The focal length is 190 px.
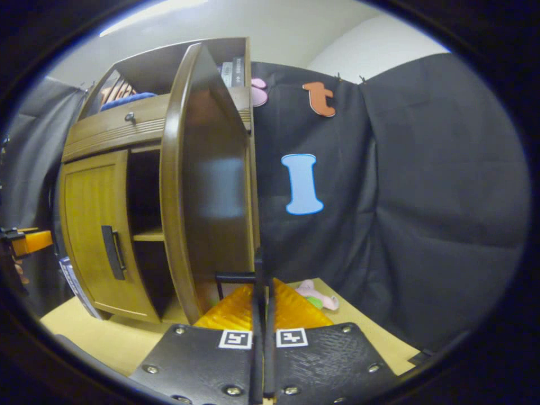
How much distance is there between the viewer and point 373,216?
34.35 inches

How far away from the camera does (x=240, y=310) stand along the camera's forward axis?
86mm

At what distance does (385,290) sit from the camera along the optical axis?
772 mm

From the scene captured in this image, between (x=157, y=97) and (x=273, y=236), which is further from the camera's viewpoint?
(x=273, y=236)

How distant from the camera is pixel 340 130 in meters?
0.84

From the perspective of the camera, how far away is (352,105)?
34.57 inches

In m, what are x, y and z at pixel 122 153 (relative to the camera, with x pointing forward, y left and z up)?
(0.292, 0.333, 0.129)

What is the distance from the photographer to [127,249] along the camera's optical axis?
11.66 inches

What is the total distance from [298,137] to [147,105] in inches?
25.71

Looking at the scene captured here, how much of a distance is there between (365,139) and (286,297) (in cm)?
103.8

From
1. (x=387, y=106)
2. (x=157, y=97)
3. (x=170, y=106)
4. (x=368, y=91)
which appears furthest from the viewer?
(x=368, y=91)

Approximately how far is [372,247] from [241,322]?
1.03 meters

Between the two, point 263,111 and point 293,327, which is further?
point 263,111

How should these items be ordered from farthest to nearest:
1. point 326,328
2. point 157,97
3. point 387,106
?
point 387,106, point 157,97, point 326,328

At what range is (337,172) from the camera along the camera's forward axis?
827 millimetres

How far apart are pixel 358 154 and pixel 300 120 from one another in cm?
36.4

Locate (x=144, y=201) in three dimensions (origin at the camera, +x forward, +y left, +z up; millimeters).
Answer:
(580, 489, 7)

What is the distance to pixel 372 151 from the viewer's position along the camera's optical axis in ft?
2.82

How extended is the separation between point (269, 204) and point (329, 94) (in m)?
0.83

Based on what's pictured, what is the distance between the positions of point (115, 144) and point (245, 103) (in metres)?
0.33

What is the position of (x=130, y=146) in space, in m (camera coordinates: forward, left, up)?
(0.298, 0.314, 0.148)

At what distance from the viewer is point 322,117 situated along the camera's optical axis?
0.82 metres

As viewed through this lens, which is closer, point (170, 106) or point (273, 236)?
point (170, 106)
